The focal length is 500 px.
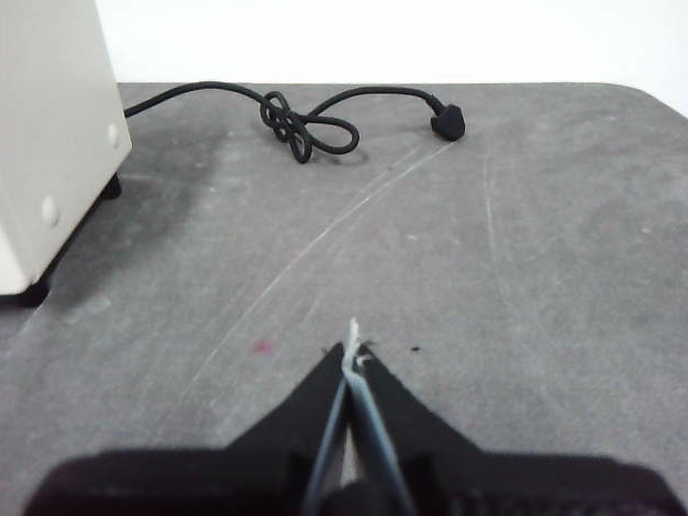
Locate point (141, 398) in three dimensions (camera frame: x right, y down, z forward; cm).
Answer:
(-10.3, 7.2, 25.7)

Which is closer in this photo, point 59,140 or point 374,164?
point 59,140

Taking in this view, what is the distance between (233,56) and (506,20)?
0.367 m

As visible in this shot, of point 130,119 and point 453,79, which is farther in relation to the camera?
point 453,79

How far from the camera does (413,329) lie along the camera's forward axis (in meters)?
0.300

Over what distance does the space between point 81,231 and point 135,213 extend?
0.042m

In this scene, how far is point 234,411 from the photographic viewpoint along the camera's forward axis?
251 millimetres

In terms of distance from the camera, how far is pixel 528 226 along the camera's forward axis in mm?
394

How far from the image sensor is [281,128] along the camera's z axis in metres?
0.521

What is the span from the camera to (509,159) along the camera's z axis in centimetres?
49.9

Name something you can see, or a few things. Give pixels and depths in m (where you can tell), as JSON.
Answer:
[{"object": "oven", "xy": [44, 139], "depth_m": 0.302}, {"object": "cord", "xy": [304, 121]}]

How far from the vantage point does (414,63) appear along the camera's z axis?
69.2 centimetres

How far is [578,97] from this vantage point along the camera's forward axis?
2.143 ft

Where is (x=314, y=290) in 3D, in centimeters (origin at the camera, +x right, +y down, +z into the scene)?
(-1.9, 2.1, 33.0)

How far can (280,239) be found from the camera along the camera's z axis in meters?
0.380

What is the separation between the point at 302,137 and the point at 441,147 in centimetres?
14.7

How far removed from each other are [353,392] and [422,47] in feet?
2.154

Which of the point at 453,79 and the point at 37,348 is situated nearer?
the point at 37,348
